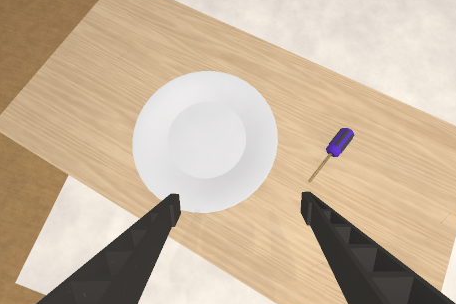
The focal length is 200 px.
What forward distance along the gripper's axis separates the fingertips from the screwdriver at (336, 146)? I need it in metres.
0.130
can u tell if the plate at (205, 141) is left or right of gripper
left
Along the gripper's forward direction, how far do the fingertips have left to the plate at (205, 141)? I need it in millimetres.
151
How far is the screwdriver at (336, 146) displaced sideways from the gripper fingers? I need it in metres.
right: 0.131
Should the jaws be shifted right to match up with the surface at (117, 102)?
no
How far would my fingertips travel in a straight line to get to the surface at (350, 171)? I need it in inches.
8.2
